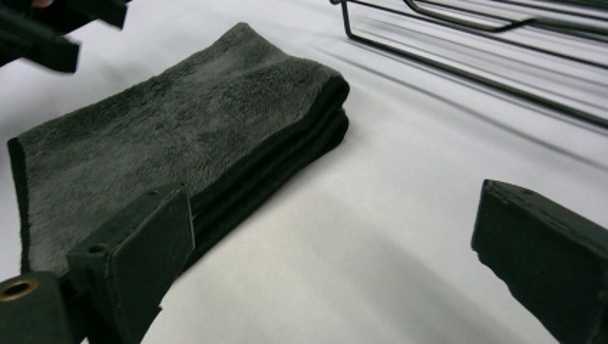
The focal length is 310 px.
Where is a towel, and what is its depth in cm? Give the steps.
Pixel: (220, 125)
Edges: (22, 242), (343, 79)
Span in pixels = √((343 - 22)² + (242 - 79)²) = 360 px
Physical span ≈ 20.6 cm
Distance = focal length · physical span / span in pixels = 310 · 20.6 / 360 = 17.7 cm
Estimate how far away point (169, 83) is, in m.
0.24
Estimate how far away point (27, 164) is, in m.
0.21
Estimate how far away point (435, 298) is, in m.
0.13
